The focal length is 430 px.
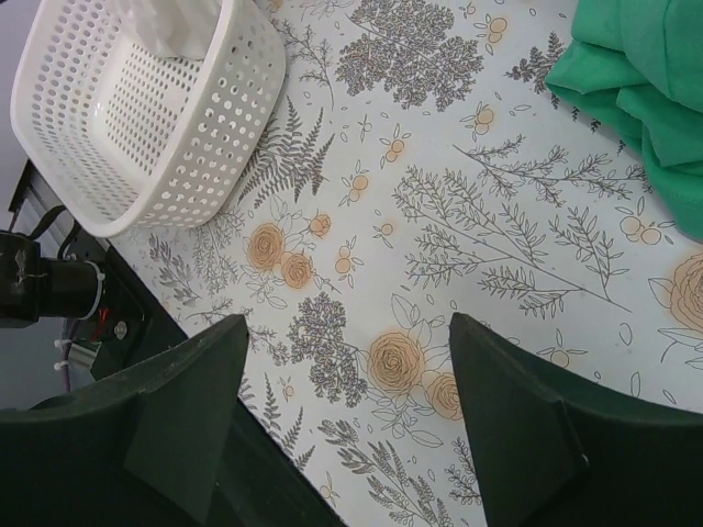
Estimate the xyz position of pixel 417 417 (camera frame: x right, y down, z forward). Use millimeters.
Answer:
(40, 91, 263)

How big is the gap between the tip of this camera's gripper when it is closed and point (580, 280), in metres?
0.14

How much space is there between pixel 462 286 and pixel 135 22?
49.7 cm

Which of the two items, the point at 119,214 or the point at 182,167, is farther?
the point at 119,214

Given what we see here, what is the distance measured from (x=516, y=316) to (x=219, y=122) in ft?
0.81

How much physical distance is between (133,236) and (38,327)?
229 mm

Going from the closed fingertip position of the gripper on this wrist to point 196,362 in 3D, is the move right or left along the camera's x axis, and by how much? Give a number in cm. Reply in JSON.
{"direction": "left", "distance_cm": 3.5}

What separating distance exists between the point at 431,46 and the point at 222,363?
0.27 metres

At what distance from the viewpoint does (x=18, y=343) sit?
1.937 feet

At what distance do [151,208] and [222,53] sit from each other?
0.395 ft

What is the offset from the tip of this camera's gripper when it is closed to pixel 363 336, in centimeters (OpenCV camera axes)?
(0.9, 2.7, 14.3)

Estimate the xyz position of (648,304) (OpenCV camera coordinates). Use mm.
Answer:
(144, 18, 208)

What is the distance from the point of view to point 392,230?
29.1 cm

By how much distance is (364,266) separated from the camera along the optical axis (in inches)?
11.79

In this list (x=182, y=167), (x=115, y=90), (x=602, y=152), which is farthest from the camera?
(x=115, y=90)

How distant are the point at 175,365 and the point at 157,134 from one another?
0.43 metres

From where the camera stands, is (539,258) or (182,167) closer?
(539,258)

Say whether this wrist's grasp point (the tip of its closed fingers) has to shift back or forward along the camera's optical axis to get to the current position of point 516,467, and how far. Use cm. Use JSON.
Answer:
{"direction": "back", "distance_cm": 5.9}

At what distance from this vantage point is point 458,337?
0.14m

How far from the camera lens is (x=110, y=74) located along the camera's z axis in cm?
53.4

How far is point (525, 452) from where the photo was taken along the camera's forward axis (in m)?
0.09

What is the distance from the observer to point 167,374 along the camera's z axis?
9.0cm

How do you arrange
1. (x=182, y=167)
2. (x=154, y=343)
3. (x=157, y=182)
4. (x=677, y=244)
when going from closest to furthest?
1. (x=677, y=244)
2. (x=157, y=182)
3. (x=182, y=167)
4. (x=154, y=343)

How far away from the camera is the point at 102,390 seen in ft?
0.27

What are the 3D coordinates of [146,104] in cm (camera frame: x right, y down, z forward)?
(-23.1, -18.4, 48.2)

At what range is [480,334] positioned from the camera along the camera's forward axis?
11.9cm

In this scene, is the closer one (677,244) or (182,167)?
(677,244)
